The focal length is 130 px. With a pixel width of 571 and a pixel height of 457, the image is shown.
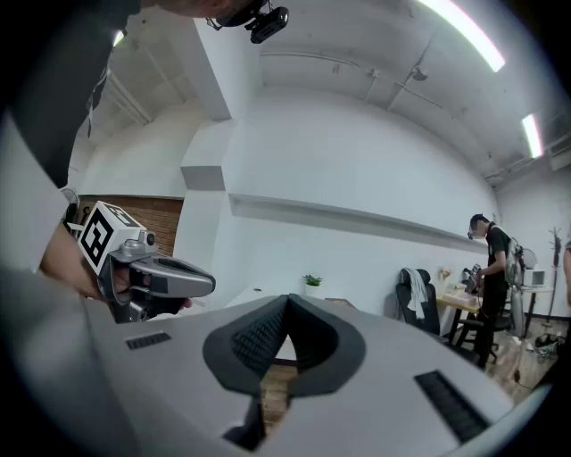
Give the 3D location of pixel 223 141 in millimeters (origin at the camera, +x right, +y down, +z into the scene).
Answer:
(-526, -712, 934)

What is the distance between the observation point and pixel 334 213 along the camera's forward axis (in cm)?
117.2

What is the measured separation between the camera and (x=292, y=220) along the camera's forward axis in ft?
3.829

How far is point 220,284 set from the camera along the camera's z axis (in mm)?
1052

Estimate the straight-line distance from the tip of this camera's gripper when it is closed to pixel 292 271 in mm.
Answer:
1035

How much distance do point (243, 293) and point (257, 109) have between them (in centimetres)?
182.8

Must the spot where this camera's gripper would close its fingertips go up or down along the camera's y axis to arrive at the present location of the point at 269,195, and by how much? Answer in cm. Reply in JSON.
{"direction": "up", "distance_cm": 30.7}

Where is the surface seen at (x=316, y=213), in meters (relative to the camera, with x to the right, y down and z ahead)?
(0.254, -0.128, 1.174)

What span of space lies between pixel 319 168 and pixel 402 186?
85.3cm

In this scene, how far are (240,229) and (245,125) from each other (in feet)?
3.376

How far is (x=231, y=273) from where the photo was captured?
1093mm

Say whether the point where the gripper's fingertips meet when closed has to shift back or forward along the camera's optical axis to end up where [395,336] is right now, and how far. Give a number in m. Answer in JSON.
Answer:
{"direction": "back", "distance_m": 0.061}

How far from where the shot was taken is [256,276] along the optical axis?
3.575ft

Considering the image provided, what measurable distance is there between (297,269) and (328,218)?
520mm

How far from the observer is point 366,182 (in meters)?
1.050

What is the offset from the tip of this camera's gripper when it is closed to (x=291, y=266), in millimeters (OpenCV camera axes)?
(37, 267, 994)

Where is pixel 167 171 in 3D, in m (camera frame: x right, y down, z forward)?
(-1.350, -0.633, 1.148)

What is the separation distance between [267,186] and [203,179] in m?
0.536

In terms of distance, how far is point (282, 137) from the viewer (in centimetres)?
113.2

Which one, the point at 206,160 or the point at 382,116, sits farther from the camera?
the point at 382,116

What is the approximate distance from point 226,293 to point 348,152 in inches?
66.88

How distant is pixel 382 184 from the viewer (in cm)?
104.8

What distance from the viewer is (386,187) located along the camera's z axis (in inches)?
41.05

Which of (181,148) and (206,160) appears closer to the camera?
(206,160)
